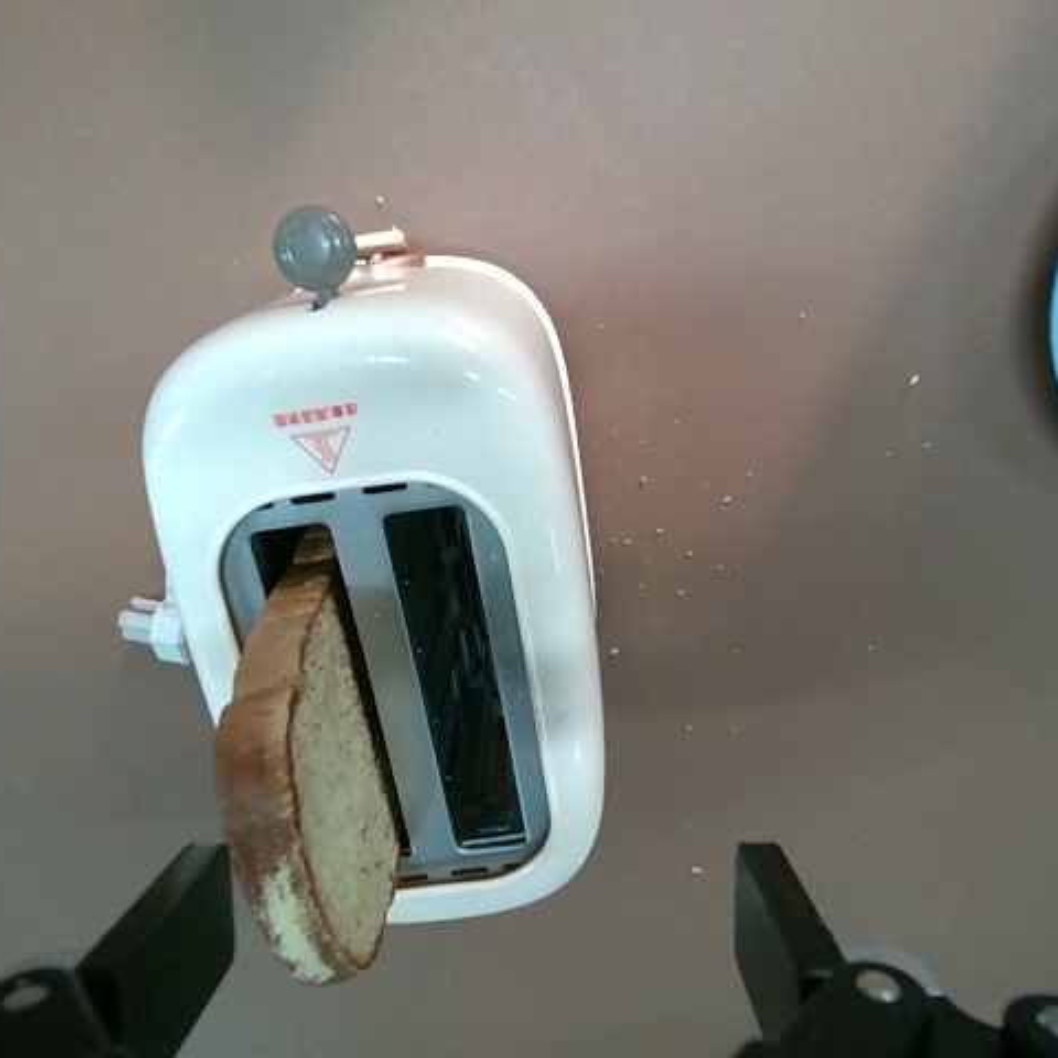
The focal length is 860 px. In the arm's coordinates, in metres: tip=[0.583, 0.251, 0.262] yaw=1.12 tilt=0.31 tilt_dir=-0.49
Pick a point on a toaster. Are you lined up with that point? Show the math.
Toaster: at (382, 508)
Where the gripper would land: (510, 608)
Gap right in the picture ≈ -0.037 m
Gap up in the picture ≈ 0.031 m
Picture right, in the arm's axes = (cos(yaw), sin(yaw)) = (cos(1.12), sin(1.12)) = (0.436, 0.900)
Picture up, in the arm's axes = (-sin(yaw), cos(yaw)) = (-0.900, 0.436)
Move = gap right × picture right + gap up × picture up = -0.037 × (0.436, 0.900) + 0.031 × (-0.900, 0.436) = (-0.044, -0.020) m
Target = tip + move = (0.583, 0.251) + (-0.044, -0.020) = (0.539, 0.231) m
Distance to move = √((-0.044)² + (-0.020)²) = 0.048 m
Lined up (within 0.02 m)? 0.048 ≥ 0.02, so no
